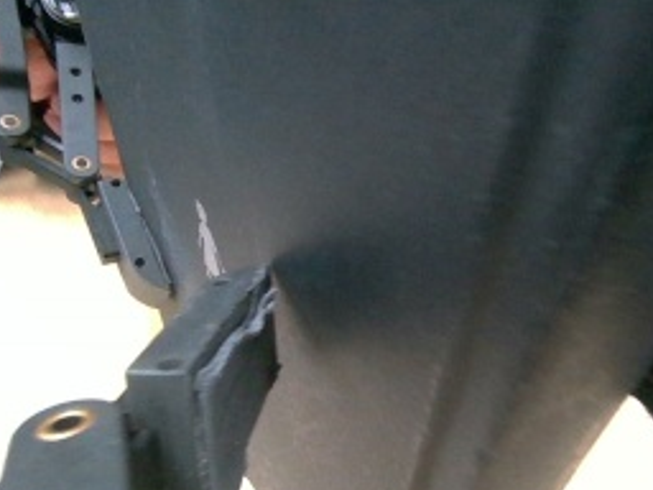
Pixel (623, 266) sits 2.2 in from the camera.
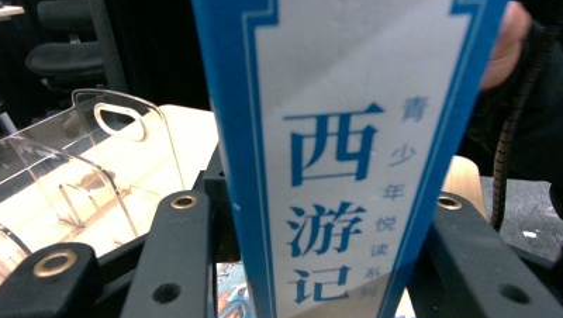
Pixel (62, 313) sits 2.0 in from the camera.
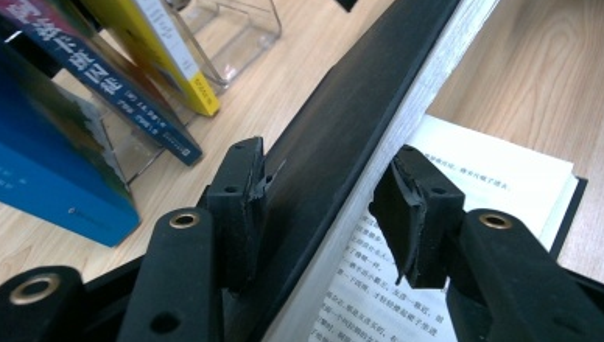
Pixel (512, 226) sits 2.7 in from the camera.
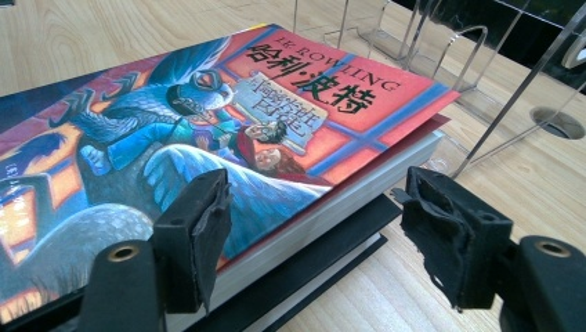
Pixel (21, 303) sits 3.9 in from the camera.
